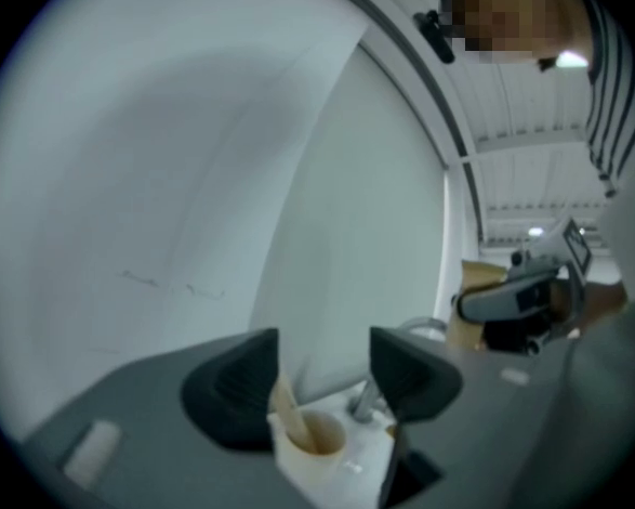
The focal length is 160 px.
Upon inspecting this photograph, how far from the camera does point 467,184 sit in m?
1.59

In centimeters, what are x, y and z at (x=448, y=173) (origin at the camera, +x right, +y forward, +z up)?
(141.2, 135.2, 87.1)

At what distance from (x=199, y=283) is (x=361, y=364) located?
641 millimetres

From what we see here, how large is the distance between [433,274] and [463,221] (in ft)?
2.31

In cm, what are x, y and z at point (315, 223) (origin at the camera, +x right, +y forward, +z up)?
(-0.6, 42.0, 8.1)

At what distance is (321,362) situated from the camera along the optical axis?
44.0 cm

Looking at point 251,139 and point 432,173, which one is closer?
point 251,139

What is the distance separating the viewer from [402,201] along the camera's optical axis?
72.5cm

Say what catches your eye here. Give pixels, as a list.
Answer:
- toothbrush (281, 403)
- cup (314, 460)

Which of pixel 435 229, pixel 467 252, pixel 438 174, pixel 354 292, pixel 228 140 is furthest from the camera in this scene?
pixel 467 252

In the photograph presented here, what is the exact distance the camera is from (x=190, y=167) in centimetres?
13.7

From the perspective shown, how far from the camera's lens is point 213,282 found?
15.8 centimetres

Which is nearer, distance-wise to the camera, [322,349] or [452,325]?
[452,325]

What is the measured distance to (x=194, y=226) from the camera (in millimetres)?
145

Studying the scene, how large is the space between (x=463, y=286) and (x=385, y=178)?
0.64m

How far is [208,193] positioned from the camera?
0.493ft

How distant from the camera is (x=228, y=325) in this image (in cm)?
16.7

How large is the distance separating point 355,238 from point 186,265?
17.88 inches
